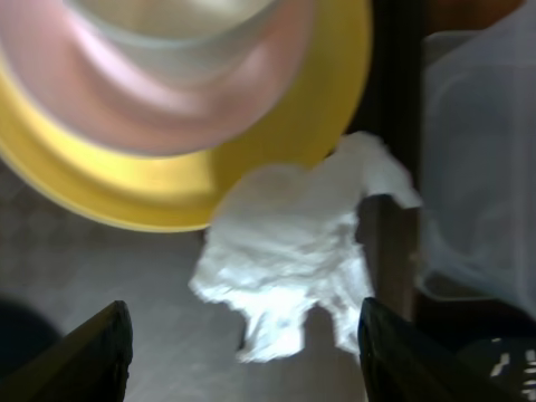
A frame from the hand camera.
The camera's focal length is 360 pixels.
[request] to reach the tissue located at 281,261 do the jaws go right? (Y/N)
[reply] Y
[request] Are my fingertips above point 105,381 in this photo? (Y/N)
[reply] Y.
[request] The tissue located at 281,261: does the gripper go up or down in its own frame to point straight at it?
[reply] It's down.
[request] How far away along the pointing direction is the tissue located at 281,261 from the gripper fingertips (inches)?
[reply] 2.4 inches from the fingertips.
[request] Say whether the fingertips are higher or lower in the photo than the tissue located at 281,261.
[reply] The fingertips are lower in the photo.
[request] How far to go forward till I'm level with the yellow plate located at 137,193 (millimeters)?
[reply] The yellow plate located at 137,193: 91 millimeters.
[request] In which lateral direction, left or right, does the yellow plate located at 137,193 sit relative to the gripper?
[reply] Left, no doubt.
